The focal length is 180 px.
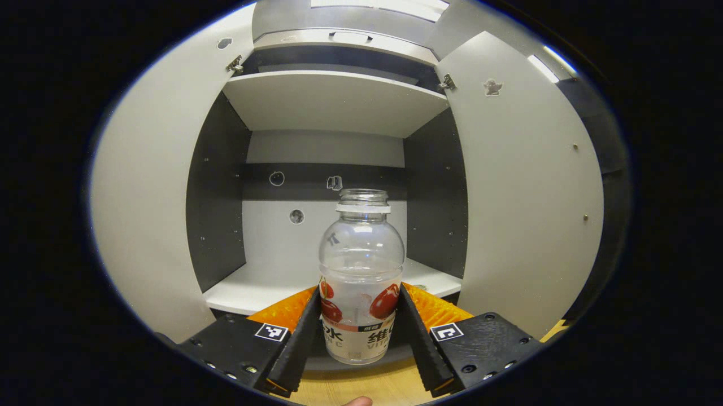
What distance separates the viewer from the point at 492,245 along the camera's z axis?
0.773 feet

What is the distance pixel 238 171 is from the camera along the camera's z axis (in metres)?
0.370

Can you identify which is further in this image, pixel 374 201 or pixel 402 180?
pixel 402 180

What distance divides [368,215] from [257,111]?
0.414 m

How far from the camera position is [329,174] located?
18.86 inches

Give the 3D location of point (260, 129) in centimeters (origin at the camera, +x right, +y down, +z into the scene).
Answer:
(-29.7, -24.7, 40.9)

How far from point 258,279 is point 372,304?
1.120ft

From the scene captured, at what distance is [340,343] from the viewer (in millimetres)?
104

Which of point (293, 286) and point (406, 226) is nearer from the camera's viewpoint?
point (293, 286)

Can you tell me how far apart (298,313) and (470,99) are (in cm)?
42.2

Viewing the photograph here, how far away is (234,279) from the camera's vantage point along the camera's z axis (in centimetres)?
28.0

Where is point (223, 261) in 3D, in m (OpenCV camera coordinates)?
(-0.293, 0.131, 0.276)

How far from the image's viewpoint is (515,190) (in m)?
0.194

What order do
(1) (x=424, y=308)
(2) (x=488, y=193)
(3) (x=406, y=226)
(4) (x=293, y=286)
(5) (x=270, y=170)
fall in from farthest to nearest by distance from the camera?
(3) (x=406, y=226)
(5) (x=270, y=170)
(4) (x=293, y=286)
(2) (x=488, y=193)
(1) (x=424, y=308)

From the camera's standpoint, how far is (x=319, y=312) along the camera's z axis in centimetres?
11.2

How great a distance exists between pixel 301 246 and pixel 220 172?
0.295m

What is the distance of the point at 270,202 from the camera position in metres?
0.433

